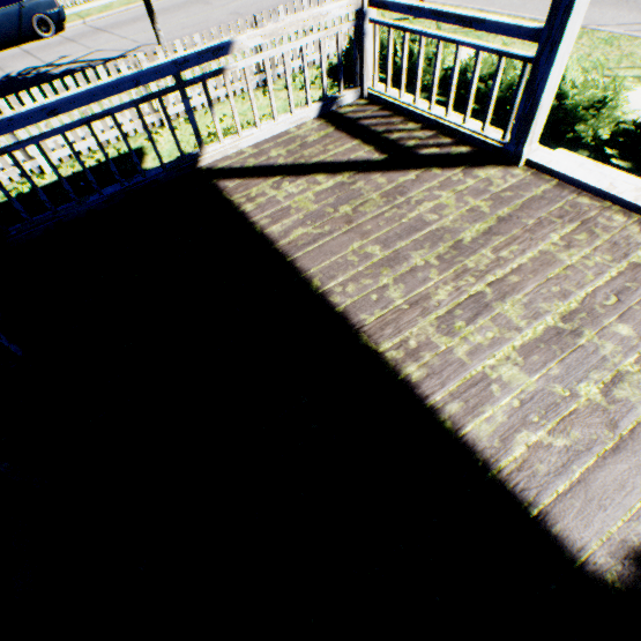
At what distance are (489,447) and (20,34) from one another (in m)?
20.2

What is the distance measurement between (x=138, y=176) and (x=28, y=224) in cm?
131

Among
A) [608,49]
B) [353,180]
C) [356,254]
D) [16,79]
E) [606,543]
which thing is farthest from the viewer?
[16,79]

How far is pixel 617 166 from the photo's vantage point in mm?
5354

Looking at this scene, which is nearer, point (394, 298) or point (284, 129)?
point (394, 298)

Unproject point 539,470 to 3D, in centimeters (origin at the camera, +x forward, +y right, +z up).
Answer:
(209, 121, -83)

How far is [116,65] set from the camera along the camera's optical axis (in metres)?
10.8

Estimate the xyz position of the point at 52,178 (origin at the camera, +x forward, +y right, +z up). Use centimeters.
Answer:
(687, -515, 273)

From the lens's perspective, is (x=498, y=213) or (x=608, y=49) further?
(x=608, y=49)

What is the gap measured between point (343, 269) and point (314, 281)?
27 cm

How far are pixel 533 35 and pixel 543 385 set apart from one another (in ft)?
9.77

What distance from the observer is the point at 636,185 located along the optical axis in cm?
340

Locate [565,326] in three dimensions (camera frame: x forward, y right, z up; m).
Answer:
(2.66, 1.69, -0.04)

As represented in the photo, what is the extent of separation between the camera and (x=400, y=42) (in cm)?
741

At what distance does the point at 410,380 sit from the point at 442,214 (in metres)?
1.82

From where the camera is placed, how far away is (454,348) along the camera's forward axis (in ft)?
8.62

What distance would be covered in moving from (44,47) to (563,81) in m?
16.8

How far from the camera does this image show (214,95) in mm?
7896

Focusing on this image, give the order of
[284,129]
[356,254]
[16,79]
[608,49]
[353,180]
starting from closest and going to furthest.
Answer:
1. [356,254]
2. [353,180]
3. [284,129]
4. [608,49]
5. [16,79]

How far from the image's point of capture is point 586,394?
7.69 feet

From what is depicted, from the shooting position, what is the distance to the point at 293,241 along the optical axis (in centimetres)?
350

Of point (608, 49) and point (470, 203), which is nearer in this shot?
point (470, 203)

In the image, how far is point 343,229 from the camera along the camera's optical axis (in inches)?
140
